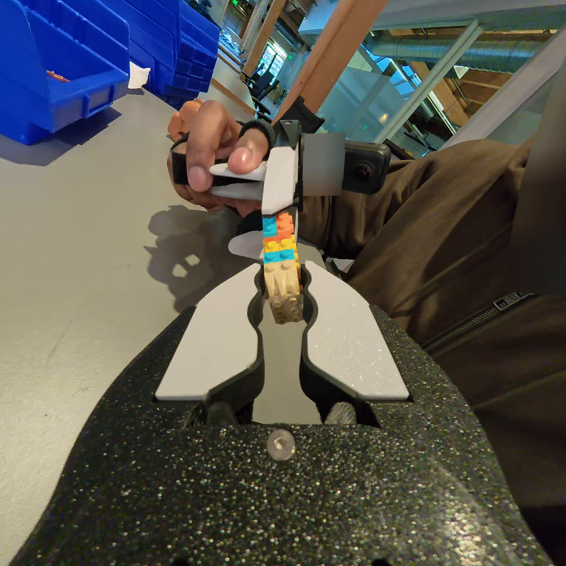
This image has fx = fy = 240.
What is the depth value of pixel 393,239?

36.6 centimetres.

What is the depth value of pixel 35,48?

16.3 centimetres.

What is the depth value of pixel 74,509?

4.5 centimetres.

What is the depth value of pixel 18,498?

9.6 centimetres.

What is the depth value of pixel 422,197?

34.1 centimetres.

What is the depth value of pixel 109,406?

6.1 centimetres.

